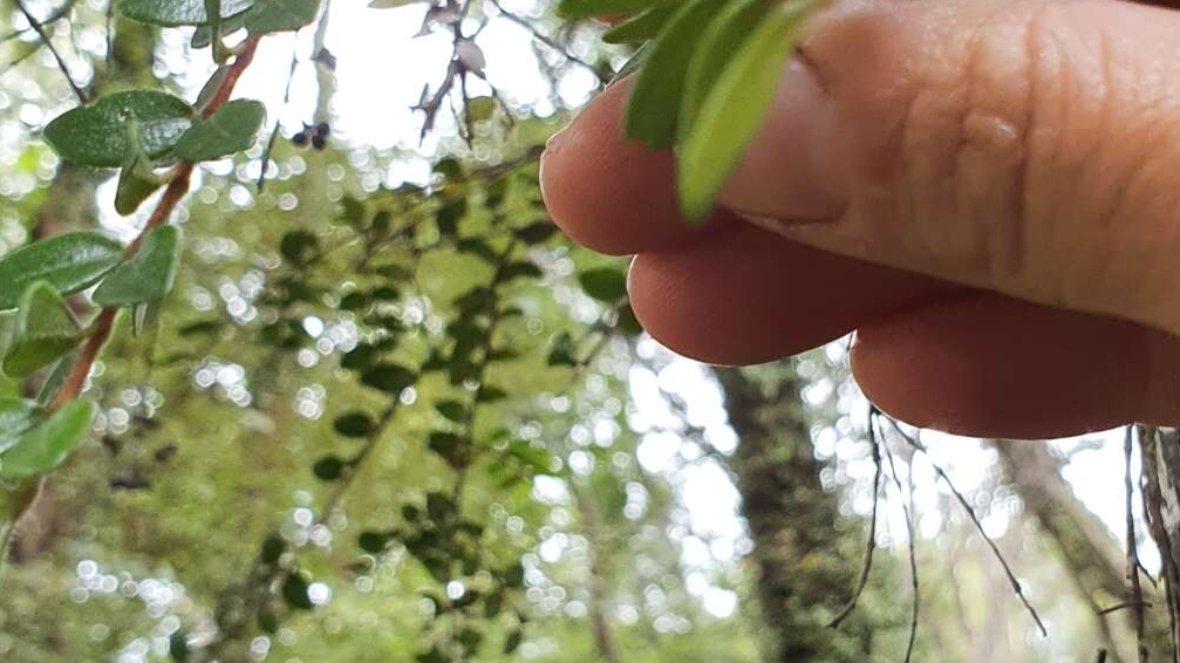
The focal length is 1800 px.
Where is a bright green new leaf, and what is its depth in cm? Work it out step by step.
Position in the image: (732, 109)
Edge pixels: (682, 214), (785, 6)
Span in the image = √((785 - 682)² + (214 - 6)²) = 232 px
Physical span ≈ 1.6 cm
Distance from the camera = focal length · physical span / span in the image = 1800 · 1.6 / 232 = 12.4 cm
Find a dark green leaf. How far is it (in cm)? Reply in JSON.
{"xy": [34, 270], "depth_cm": 17.5}
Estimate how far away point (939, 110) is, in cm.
18.3
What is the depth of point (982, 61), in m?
0.18
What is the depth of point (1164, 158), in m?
0.17
